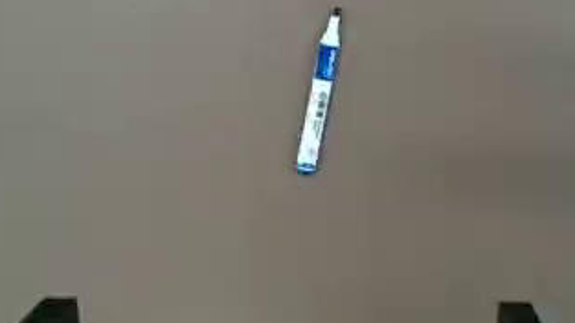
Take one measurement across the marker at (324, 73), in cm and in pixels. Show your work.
Actual size ≈ 13.2 cm
Edges: (304, 172), (337, 10)
Size in the image = sqrt((337 - 304)^2 + (172 - 10)^2) = 165 px
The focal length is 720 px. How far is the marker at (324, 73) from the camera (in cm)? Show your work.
Depth = focal length * actual size / size in the image = 720 * 13.2 / 165 = 57.6 cm
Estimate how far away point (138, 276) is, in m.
0.605
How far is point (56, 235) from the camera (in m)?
0.603
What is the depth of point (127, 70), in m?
0.582
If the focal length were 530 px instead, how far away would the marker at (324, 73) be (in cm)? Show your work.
Depth = focal length * actual size / size in the image = 530 * 13.2 / 165 = 42.4 cm
